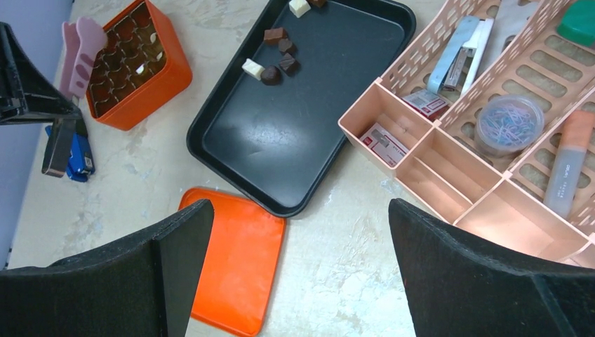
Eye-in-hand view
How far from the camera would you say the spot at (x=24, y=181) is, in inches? About 27.1 in.
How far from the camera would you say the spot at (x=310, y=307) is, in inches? About 15.9 in.
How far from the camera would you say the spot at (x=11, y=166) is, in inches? About 26.3 in.
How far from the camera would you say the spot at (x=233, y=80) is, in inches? About 20.0 in.
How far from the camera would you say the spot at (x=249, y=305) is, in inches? About 16.8 in.
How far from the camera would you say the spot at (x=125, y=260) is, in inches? About 3.1 in.
